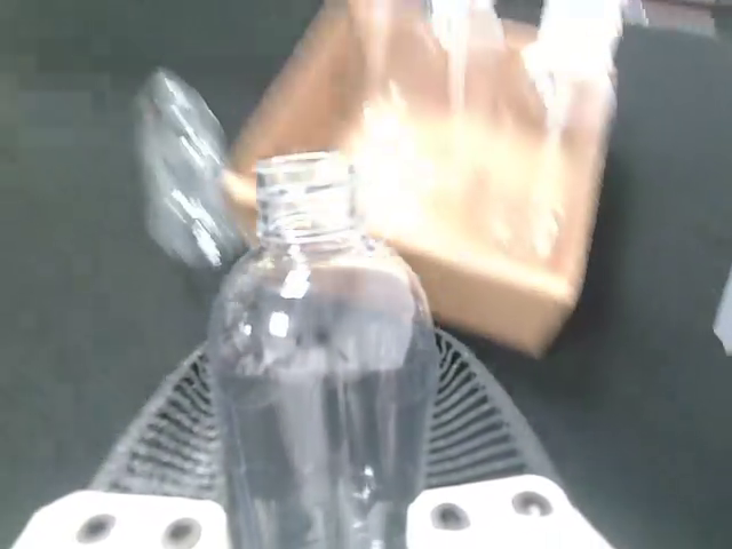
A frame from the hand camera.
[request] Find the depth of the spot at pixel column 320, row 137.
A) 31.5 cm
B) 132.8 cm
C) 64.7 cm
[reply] A
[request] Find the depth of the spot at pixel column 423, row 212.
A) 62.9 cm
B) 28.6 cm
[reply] B
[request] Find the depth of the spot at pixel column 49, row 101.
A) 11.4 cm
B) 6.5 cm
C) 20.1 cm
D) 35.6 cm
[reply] D
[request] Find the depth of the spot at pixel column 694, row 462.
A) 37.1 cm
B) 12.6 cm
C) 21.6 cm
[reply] C
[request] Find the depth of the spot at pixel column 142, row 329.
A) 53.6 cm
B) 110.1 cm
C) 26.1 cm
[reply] C
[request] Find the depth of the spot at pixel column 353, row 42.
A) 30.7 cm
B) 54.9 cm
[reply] A
